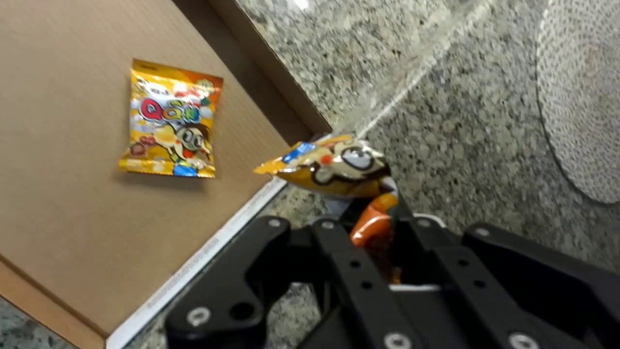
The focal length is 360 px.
In camera coordinates, the surface at (x=487, y=96) has a depth of 45.6 cm.
Between the surface at (x=558, y=149) and the surface at (x=330, y=229), the nearer to the camera turns out to be the surface at (x=330, y=229).
Along the camera's viewing axis, the surface at (x=599, y=100) is 57.1 cm out.
The range from the camera to the surface at (x=107, y=333) is 34.4 cm.
The depth of the surface at (x=303, y=84) is 45.4 cm.
The distance between the lens and the surface at (x=284, y=87) is 42.5 cm.
The real-world distance between the surface at (x=599, y=100) and the surface at (x=303, y=84) is approximately 48.6 cm.
